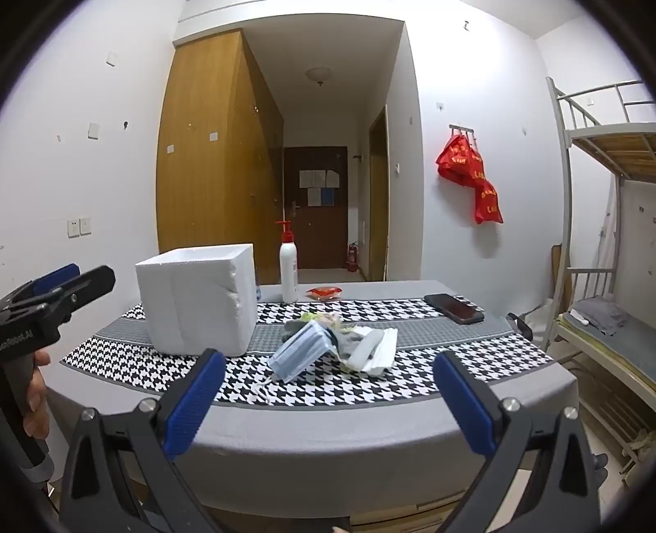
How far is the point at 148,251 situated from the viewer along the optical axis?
1424 mm

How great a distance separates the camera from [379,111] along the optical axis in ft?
7.316

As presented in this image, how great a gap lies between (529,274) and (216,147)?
2557mm

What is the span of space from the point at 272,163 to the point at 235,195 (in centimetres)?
150.8

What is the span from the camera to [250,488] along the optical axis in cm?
20.6

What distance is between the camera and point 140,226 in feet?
4.297

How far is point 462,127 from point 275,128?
255.1 cm

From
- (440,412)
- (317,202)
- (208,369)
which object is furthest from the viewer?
(317,202)

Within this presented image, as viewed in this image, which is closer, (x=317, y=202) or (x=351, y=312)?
(x=351, y=312)

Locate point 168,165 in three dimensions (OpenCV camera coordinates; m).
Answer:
(-1.149, -0.814, 1.402)

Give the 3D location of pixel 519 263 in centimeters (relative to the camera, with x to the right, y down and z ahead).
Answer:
(149.7, -12.3, 155.5)

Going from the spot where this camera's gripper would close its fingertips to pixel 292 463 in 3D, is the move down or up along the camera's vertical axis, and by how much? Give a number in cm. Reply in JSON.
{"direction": "down", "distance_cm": 15.3}

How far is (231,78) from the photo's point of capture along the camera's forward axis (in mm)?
1249

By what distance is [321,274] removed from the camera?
12.508ft

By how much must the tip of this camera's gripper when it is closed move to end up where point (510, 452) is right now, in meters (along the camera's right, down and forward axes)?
(0.049, 0.011, -0.087)

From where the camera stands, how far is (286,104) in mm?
2982

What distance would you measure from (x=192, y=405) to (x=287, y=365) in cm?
25.1

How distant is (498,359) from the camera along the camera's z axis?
1.087 feet

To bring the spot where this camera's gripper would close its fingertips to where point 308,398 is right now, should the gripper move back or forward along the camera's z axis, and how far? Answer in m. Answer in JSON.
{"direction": "forward", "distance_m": 0.159}

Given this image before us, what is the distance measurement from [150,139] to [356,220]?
3314 mm

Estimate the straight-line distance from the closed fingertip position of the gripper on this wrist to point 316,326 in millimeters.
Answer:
200

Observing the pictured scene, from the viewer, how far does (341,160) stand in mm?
3801

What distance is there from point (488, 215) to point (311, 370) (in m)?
1.584

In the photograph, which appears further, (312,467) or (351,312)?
(351,312)

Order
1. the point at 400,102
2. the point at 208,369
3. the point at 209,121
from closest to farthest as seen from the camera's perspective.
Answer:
the point at 208,369
the point at 209,121
the point at 400,102

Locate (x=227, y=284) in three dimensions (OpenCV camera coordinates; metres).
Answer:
(-0.146, 0.008, 0.342)

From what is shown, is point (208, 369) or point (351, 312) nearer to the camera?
point (208, 369)
